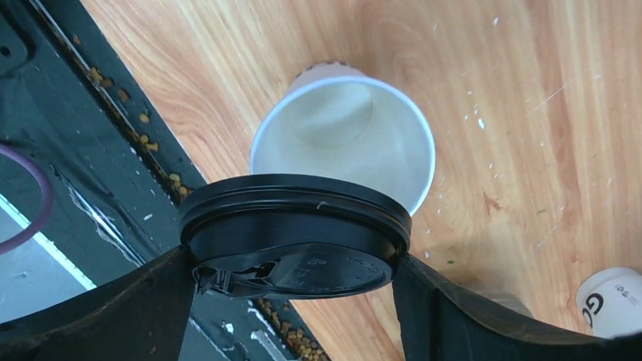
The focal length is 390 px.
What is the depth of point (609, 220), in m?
0.338
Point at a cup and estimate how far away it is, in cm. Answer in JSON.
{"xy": [342, 131], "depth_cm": 29.2}
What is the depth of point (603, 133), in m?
0.297
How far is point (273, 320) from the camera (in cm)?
41.4
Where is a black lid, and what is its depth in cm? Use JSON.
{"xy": [292, 235], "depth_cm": 12.1}
